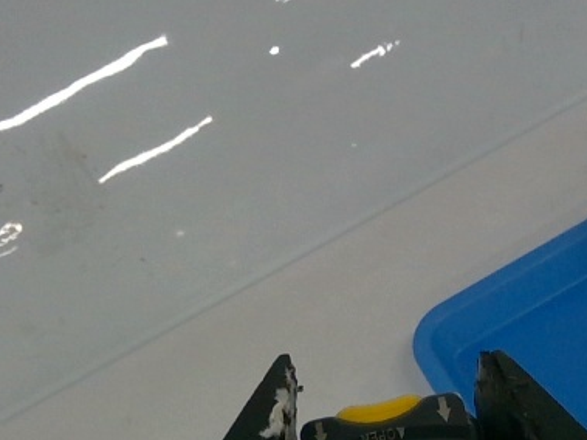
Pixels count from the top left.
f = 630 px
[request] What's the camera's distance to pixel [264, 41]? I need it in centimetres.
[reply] 55.8
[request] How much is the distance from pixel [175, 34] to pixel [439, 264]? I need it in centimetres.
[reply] 29.8
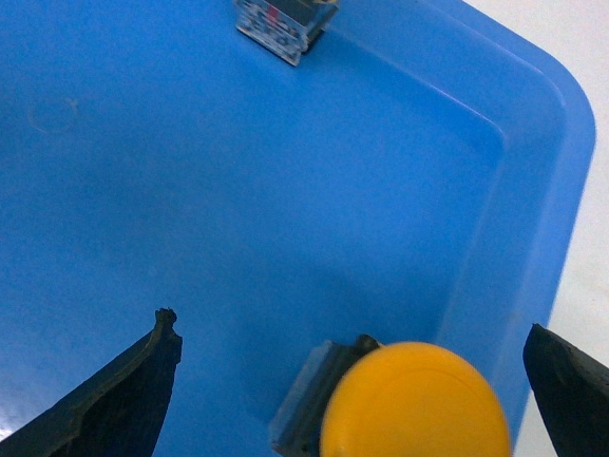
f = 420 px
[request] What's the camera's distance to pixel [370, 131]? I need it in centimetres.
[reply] 18.7
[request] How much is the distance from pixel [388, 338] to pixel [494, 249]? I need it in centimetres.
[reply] 5.6
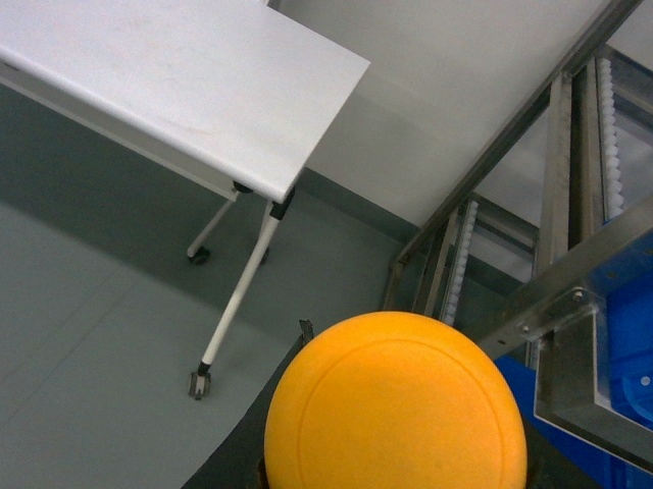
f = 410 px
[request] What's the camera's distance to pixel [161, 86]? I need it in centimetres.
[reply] 57.7
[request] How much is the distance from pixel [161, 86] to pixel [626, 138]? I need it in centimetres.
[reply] 116.8
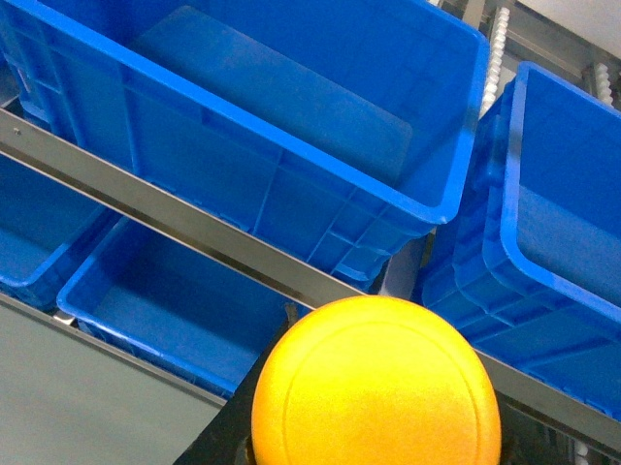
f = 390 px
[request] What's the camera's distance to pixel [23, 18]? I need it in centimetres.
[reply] 27.0
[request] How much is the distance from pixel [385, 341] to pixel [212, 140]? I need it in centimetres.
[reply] 27.0
